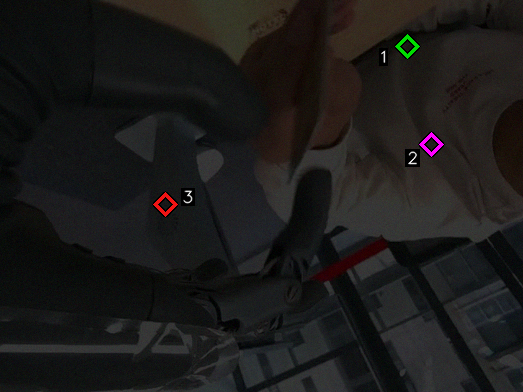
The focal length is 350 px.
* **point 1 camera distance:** 64.3 centimetres
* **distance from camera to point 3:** 133.7 centimetres
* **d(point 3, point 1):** 98.6 centimetres
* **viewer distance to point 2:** 60.2 centimetres
